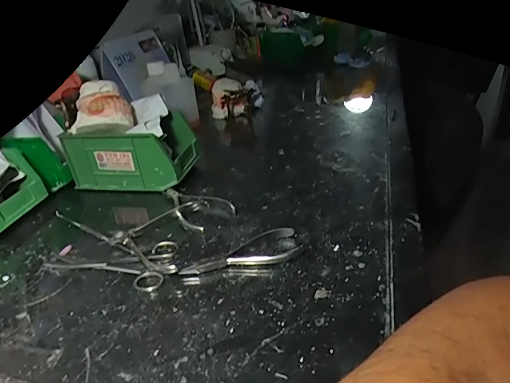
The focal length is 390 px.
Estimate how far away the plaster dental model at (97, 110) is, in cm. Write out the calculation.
Edge pixels: (70, 126), (134, 126)
Actual size ≈ 8.9 cm
Size in the image = 134 - 70 = 64 px
Depth = focal length * actual size / size in the image = 390 * 8.9 / 64 = 54.2 cm
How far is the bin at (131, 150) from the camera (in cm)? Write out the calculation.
Edge pixels: (69, 168), (198, 142)
Actual size ≈ 19.9 cm
Size in the image = sqrt((198 - 69)^2 + (168 - 142)^2) = 132 px
Depth = focal length * actual size / size in the image = 390 * 19.9 / 132 = 58.8 cm
